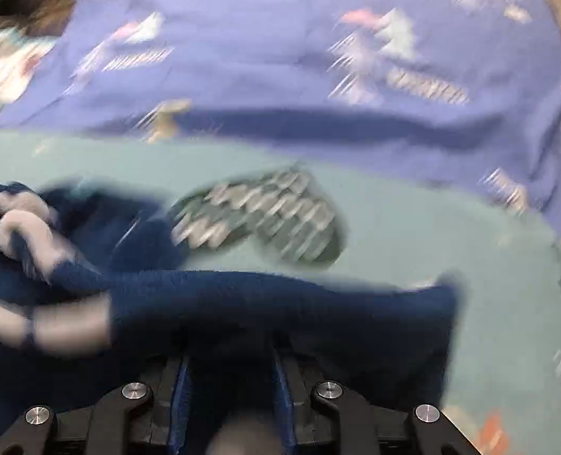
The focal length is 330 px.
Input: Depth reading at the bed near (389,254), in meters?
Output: 0.254 meters
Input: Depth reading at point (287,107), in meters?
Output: 0.471 meters
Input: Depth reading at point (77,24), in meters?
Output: 0.653 meters
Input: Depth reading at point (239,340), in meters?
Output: 0.102 meters
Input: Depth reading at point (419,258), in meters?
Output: 0.259 meters
